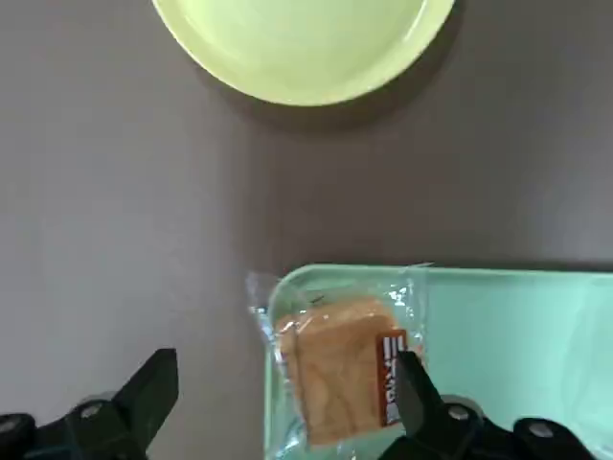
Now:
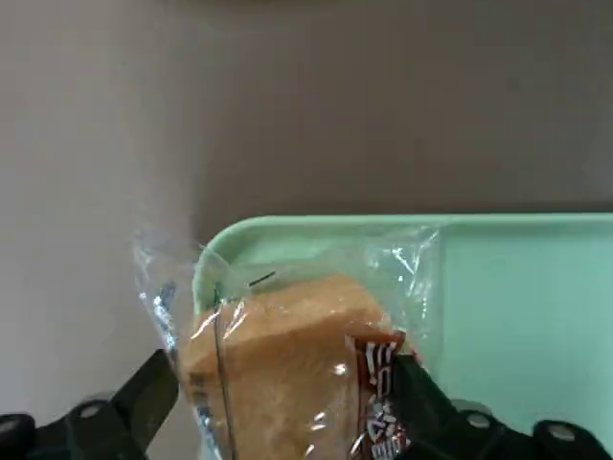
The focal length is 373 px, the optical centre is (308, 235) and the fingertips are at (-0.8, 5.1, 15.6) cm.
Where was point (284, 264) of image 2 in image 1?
[329, 290]
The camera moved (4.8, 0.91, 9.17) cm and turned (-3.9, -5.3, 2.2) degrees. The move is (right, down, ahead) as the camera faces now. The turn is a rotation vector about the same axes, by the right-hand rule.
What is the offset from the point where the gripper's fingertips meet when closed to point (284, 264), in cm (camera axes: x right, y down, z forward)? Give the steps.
Match in image 1: (329, 290)
Lens distortion: small
Without the rotation = (329, 290) rotated by (3.9, 5.3, -2.2) degrees = (365, 263)
Parallax in x = 365 − 284 = 81 px
Pixels from centre = 365 − 308 = 57 px
Depth = (focal length × move right − pixels from centre × move ahead) / parallax = (373 × 4.8 − 57 × 9.17) / 81 = (1790.4 − 522.69) / 81 = 1267.71 / 81 = 15.7 cm
Right of the camera = (x − centre x) × depth / focal length = (284 − 308) × 15.7 / 373 = -1.0 cm
Down from the camera = (y − centre y) × depth / focal length = (264 − 235) × 15.7 / 373 = 1.2 cm
From the fingertips = (right, down, depth) − fingertips = (-1.0, 1.2, 15.7) − (-0.8, 5.1, 15.6) = (-0.2, -3.9, 0.1) cm
Would closing now pinch that exact spot? no
